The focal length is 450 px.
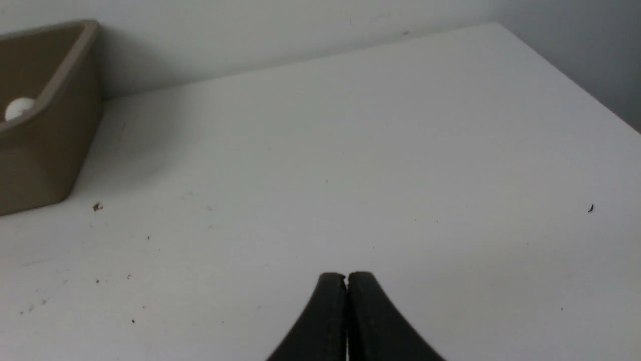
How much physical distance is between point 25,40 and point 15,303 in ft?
0.983

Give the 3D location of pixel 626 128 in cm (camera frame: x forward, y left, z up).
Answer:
(39.7, -25.8, 5.2)

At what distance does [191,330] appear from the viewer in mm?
291

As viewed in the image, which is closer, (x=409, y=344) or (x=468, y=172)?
(x=409, y=344)

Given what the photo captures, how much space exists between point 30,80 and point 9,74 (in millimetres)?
21

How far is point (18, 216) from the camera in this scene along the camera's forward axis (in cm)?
39.6

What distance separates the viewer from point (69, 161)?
1.333 ft

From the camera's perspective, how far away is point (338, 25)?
55.1 centimetres

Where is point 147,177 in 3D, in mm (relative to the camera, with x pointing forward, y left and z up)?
(418, 167, 10)

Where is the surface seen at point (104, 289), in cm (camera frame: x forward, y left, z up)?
(32.4, 16.0, -7.1)

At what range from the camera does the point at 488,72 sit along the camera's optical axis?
1.626ft

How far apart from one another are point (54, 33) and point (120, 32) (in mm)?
65

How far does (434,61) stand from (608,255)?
0.304 m

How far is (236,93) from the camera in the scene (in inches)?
20.60

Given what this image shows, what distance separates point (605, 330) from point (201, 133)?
381mm

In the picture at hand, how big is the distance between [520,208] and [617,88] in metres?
0.493

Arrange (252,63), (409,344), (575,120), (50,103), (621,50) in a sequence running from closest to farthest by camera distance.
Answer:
(409,344)
(50,103)
(575,120)
(252,63)
(621,50)

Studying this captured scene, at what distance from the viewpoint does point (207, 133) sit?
46.5 centimetres

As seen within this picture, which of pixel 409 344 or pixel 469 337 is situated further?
pixel 469 337

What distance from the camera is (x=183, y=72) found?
1.806 ft

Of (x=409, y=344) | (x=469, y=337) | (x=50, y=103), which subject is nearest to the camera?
(x=409, y=344)

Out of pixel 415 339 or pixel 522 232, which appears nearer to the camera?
pixel 415 339

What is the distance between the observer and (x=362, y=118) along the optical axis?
45.3 centimetres
